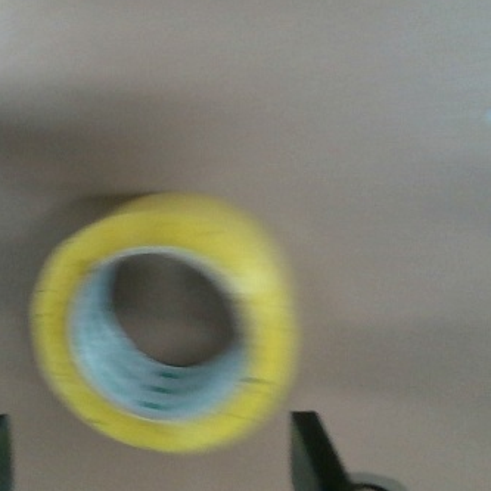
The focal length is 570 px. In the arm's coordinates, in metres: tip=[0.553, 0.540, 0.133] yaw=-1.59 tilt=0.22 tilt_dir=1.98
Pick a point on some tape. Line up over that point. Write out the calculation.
Tape: pixel (165, 320)
Going straight down, the gripper lands at: (213, 293)
Gap right in the image ≈ -0.024 m
Gap up in the image ≈ -0.015 m
Image right, in the arm's axes = (cos(yaw), sin(yaw)) = (cos(-1.59), sin(-1.59)) = (-0.019, -1.000)
Image up, in the arm's axes = (-sin(yaw), cos(yaw)) = (1.000, -0.019)
Move = gap right × image right + gap up × image up = -0.024 × (-0.019, -1.000) + (-0.015) × (1.000, -0.019) = (-0.015, 0.024) m
Target = tip + move = (0.553, 0.540) + (-0.015, 0.024) = (0.538, 0.564) m
Length of the move = √((-0.015)² + 0.024²) = 0.028 m
Lined up to begin with (within 0.02 m)? 0.028 ≥ 0.02, so no
